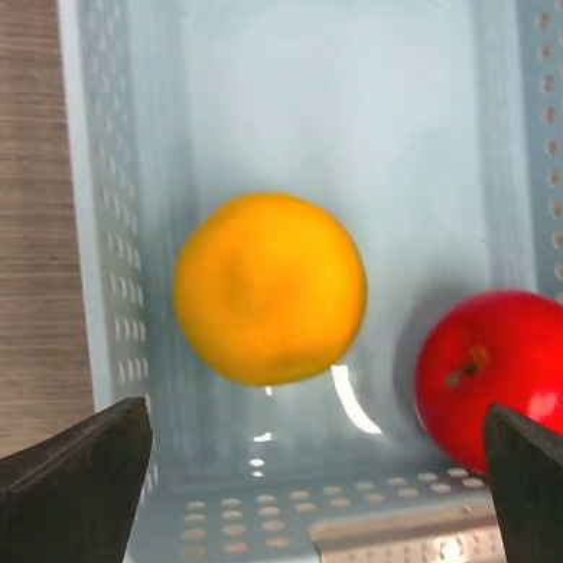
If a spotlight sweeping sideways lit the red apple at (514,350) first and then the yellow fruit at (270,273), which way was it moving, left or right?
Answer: Left
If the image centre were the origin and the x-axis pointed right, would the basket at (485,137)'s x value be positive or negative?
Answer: Positive
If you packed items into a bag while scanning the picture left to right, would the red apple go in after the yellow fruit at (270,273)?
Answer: Yes
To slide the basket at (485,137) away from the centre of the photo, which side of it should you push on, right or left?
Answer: Left
